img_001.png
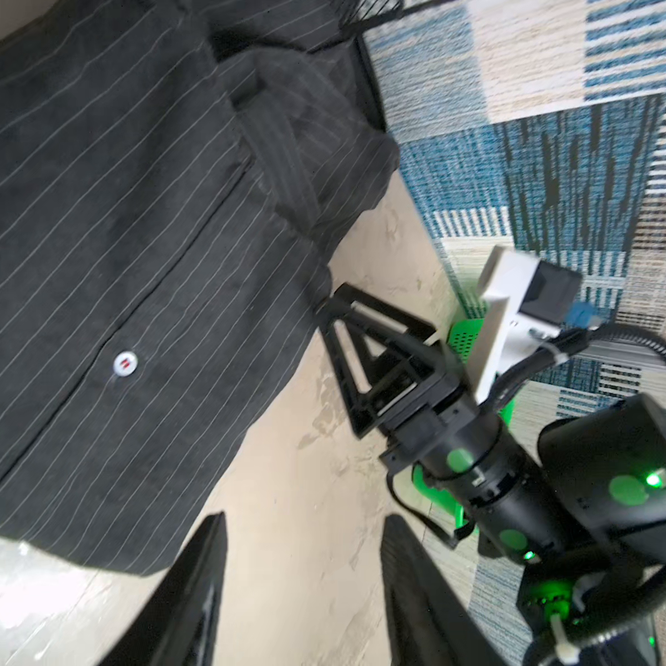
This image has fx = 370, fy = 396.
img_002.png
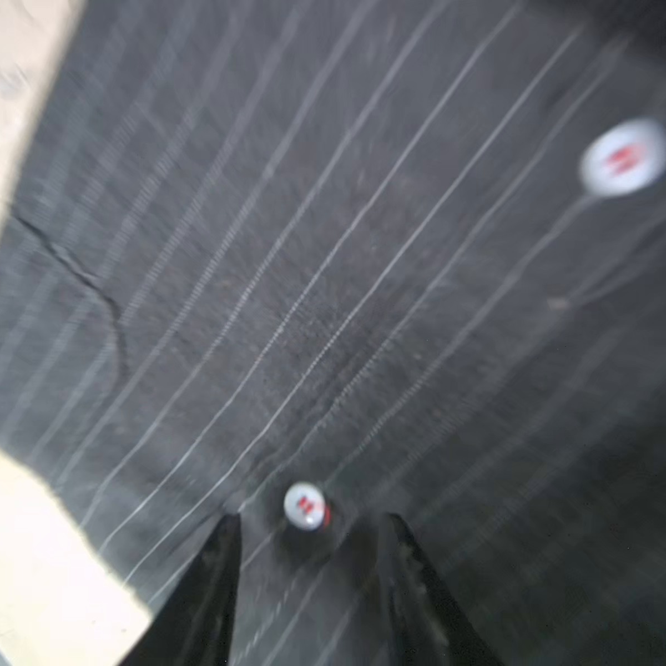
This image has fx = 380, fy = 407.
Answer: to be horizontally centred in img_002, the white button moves left.
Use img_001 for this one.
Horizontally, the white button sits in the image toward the left.
